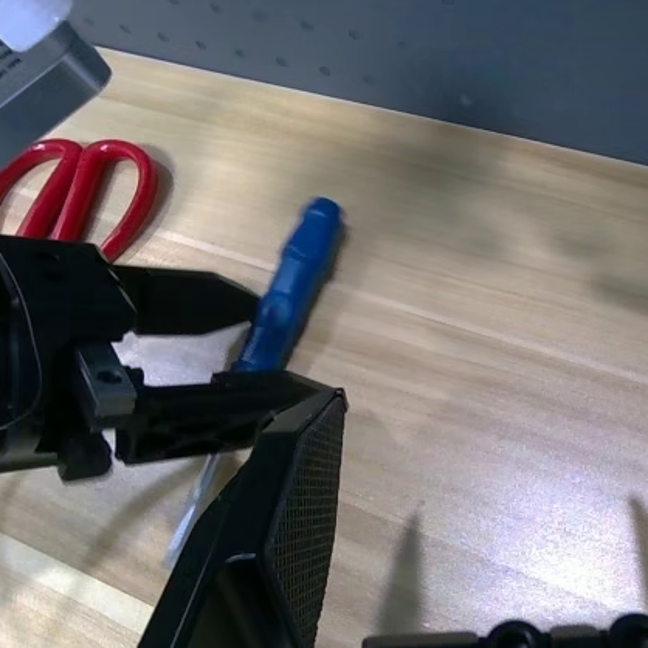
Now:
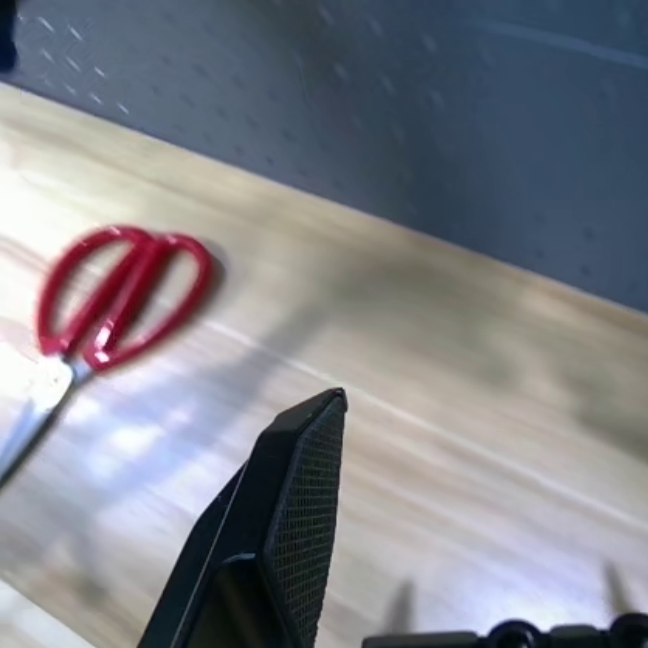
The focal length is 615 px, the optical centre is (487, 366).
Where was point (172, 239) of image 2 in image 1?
[105, 148]
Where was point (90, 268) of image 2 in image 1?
[21, 191]
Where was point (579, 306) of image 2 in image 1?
[564, 164]
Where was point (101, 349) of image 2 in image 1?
hidden
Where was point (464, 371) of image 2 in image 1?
[448, 248]
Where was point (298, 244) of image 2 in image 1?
[247, 136]
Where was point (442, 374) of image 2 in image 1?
[425, 255]
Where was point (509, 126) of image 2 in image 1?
out of view
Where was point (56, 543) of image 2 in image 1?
[36, 483]
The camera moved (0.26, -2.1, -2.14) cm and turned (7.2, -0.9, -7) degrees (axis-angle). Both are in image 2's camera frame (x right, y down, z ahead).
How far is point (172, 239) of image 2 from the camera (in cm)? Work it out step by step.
In image 1: (105, 148)
Lens distortion: too large to triangulate
Depth ~ 33.2 cm
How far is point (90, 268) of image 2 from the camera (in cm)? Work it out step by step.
In image 1: (21, 191)
Lens distortion: too large to triangulate
Depth ~ 33.2 cm
